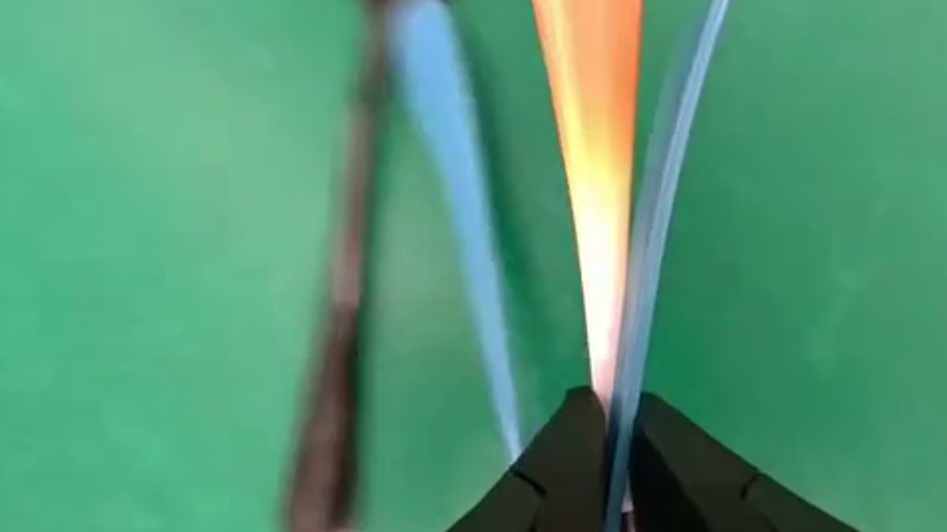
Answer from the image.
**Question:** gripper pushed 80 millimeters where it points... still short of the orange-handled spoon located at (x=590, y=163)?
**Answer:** No.

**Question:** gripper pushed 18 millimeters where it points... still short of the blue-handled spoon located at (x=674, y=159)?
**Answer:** Yes.

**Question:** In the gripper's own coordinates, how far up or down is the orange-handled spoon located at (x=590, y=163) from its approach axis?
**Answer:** 38 millimeters up.

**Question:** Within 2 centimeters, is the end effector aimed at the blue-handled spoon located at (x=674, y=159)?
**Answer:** No.

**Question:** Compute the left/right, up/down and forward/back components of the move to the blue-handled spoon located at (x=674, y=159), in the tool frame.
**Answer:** 14 millimeters right / 39 millimeters up / 40 millimeters forward.

